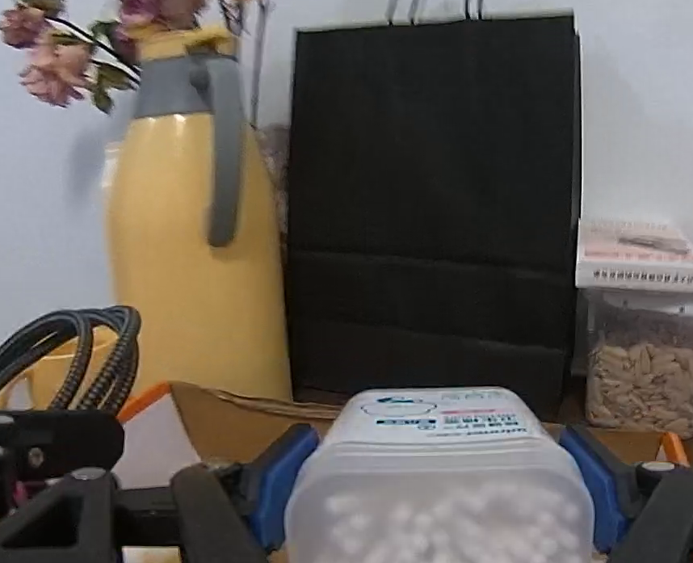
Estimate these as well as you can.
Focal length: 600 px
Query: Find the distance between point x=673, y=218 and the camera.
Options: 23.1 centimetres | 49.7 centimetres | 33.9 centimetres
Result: 49.7 centimetres
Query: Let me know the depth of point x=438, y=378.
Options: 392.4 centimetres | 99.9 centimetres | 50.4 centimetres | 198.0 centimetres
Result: 50.4 centimetres
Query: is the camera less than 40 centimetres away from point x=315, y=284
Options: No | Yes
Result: No
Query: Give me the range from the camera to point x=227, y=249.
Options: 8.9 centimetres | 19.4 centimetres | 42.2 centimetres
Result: 42.2 centimetres
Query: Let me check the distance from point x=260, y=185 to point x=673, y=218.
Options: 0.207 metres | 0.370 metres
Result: 0.370 metres
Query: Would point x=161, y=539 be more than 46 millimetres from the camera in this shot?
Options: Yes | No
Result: Yes
